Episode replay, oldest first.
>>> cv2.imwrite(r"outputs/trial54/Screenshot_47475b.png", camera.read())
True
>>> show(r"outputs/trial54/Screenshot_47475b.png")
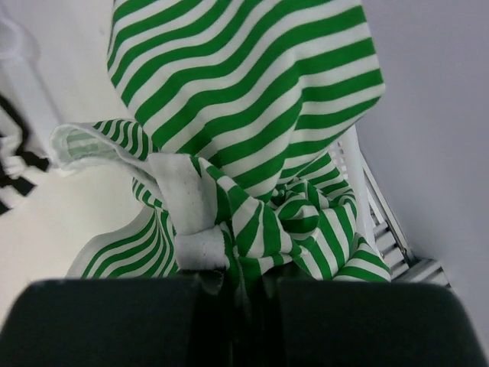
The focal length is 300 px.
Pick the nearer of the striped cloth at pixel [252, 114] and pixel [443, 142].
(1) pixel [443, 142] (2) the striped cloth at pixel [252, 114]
(2)
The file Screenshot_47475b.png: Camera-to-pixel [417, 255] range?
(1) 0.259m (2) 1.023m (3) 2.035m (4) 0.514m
(4)
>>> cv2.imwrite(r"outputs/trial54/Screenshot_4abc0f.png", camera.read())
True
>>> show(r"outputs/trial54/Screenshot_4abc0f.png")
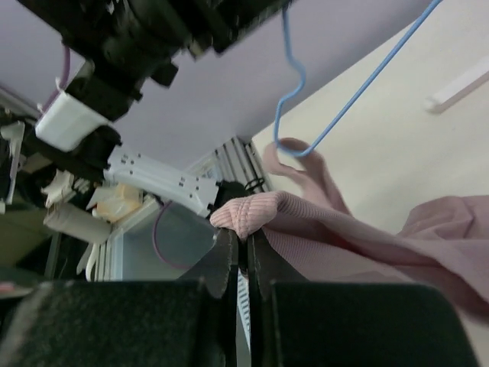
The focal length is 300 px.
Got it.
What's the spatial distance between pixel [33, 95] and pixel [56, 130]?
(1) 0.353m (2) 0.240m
(1)
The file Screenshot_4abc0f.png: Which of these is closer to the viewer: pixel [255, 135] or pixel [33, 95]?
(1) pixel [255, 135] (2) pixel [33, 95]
(2)
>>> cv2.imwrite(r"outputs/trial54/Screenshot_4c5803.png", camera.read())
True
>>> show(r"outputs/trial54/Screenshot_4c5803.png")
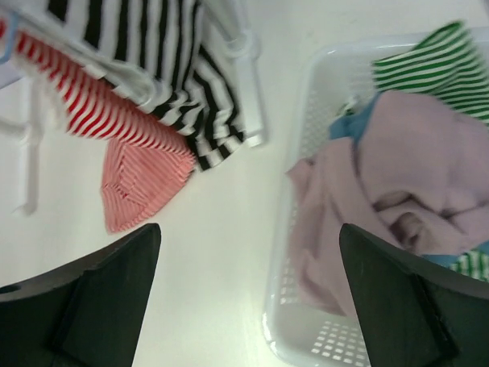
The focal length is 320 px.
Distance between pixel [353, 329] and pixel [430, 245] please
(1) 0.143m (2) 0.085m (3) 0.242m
(1)
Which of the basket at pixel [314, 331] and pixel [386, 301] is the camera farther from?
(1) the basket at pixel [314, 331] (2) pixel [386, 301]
(1)
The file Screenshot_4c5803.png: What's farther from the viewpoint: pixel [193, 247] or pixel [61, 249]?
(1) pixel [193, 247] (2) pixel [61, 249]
(2)
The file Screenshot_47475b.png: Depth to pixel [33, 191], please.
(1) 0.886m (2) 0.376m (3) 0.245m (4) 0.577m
(2)
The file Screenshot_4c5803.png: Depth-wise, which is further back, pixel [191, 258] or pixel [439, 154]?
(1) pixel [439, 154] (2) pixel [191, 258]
(2)
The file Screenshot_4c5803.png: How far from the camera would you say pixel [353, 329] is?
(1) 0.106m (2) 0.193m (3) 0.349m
(3)
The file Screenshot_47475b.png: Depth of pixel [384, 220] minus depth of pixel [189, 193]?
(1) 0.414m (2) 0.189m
(1)
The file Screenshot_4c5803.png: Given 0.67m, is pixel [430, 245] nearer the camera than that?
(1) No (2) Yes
(2)
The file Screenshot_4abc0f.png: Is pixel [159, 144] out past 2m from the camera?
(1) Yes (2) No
(2)
